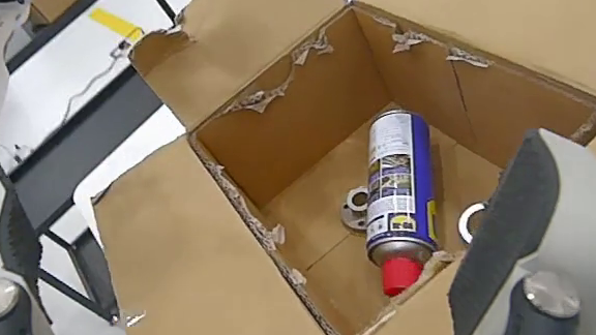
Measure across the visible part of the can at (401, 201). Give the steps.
Actual size ≈ 6.4 cm
Edge pixels: (366, 204), (435, 200)
Size in the image = √((435 − 366)² + (204 − 200)²) = 69 px
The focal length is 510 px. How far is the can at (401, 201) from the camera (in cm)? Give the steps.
Depth = focal length × actual size ÷ size in the image = 510 × 6.4 ÷ 69 = 47.3 cm
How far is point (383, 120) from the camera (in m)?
0.54
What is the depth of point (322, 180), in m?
0.61
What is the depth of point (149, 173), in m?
0.50
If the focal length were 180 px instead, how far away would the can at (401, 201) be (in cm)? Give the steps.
Depth = focal length × actual size ÷ size in the image = 180 × 6.4 ÷ 69 = 16.7 cm
